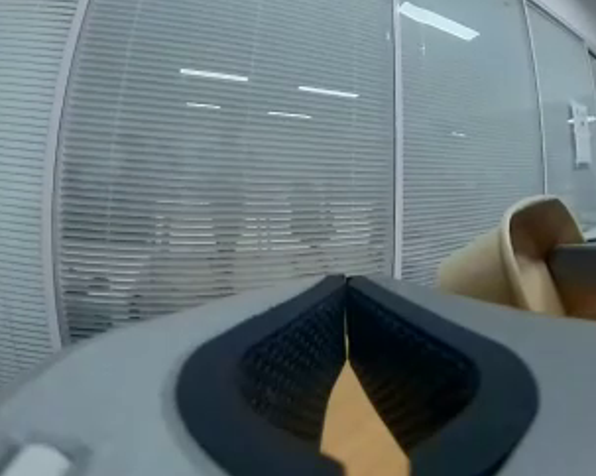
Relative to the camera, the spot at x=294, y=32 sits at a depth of 32.9 inches.
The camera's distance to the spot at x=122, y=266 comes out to 33.6 inches.
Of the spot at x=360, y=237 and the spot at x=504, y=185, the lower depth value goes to the spot at x=360, y=237.
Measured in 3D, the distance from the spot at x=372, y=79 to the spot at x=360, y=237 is 23.0 inches.
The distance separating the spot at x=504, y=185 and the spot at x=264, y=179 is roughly 46.6 inches.
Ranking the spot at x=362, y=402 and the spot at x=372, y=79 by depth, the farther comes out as the spot at x=372, y=79.
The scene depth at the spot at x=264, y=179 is 36.2 inches.
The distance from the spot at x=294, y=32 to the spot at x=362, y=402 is 41.2 inches.
